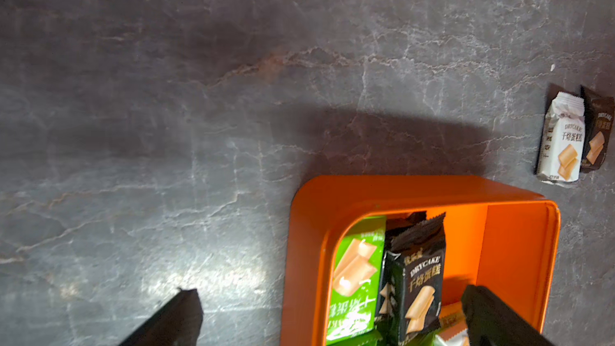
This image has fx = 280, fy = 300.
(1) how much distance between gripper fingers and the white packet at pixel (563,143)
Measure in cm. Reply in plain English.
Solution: Straight-line range from the fingertips to the white packet at pixel (563,143): 28.9 centimetres.
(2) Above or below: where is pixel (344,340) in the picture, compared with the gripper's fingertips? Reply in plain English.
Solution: Pixel (344,340) appears below the gripper's fingertips in the picture.
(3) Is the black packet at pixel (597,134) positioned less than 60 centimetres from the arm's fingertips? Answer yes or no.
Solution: yes
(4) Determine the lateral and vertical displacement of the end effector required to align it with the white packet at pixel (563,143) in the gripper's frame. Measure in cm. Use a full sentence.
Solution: The alignment correction needed for the white packet at pixel (563,143) in gripper coordinates is 22.5 centimetres to the right and 3.3 centimetres down.
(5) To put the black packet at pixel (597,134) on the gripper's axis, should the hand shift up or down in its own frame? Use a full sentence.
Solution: For pointing at the black packet at pixel (597,134), the required vertical shift in the end effector's frame is down.
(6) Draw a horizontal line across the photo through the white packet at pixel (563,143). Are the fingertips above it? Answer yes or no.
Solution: No.
